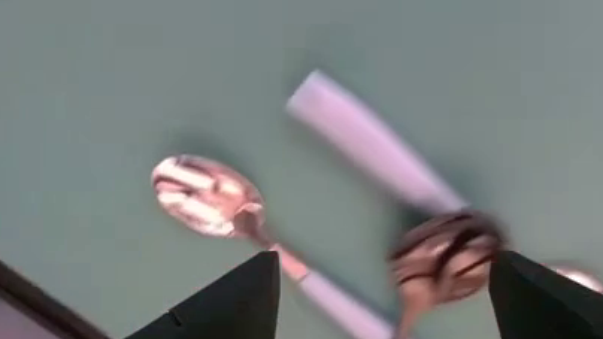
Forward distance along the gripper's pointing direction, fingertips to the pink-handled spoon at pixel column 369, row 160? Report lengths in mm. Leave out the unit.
71
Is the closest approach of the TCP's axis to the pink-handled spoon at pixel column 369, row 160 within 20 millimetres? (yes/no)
Yes.
